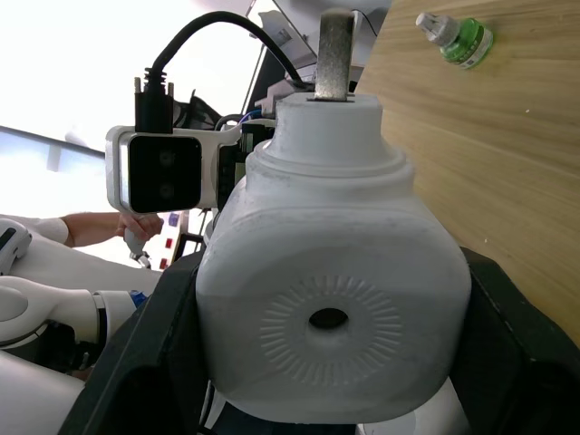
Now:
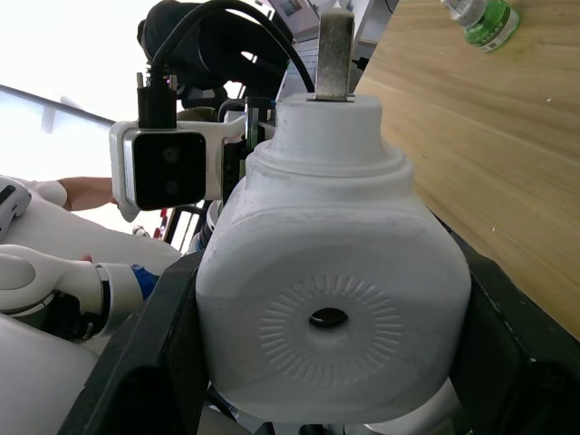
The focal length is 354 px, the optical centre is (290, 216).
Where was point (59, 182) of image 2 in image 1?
[61, 219]
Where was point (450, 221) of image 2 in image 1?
hidden
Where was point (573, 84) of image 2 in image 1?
[548, 94]
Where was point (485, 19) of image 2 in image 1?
[460, 38]
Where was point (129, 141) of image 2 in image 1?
moved
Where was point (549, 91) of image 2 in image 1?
[527, 102]
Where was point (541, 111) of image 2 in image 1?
[521, 121]
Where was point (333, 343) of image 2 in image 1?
moved
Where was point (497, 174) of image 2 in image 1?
[485, 185]
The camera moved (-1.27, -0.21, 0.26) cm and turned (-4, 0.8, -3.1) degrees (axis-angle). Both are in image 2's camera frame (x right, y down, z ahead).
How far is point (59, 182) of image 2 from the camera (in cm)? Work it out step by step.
In image 1: (61, 219)
Lens distortion: small
Corrected for the turn = (61, 219) rotated by (4, -0.8, 3.1) degrees = (54, 181)
Shift in x = 54 - 59 = -5 px, too small to triangulate
Estimated depth ~ 91.3 cm
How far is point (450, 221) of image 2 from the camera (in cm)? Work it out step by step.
In image 1: hidden, so can't triangulate
Estimated depth ~ 35.7 cm
